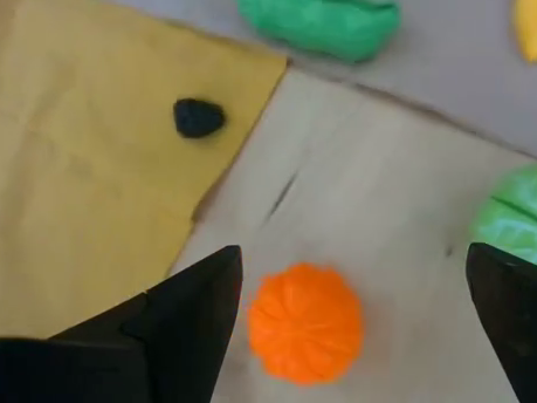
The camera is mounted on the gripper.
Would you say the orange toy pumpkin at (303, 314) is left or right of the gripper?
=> Left.
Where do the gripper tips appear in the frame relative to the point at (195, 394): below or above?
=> Above.
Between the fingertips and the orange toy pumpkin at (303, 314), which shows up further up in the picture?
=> The fingertips.
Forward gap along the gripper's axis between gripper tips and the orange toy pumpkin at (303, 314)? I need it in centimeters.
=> 3.1 cm.
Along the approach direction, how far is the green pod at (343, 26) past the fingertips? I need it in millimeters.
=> 104 mm.
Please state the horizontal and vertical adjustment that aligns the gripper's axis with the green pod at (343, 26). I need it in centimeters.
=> Right: 0.5 cm and up: 7.0 cm.
